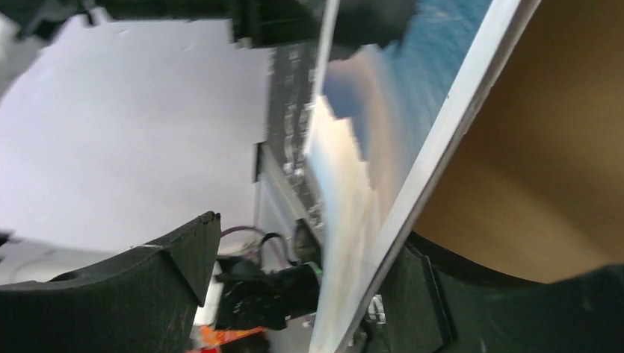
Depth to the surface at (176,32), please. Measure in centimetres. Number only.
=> 46.0
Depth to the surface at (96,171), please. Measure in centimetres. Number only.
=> 52.5
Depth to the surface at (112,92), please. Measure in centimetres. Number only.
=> 47.0
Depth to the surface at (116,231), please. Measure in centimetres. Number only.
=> 60.1
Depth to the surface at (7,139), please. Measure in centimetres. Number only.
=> 45.2
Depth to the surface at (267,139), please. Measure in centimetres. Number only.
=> 58.6
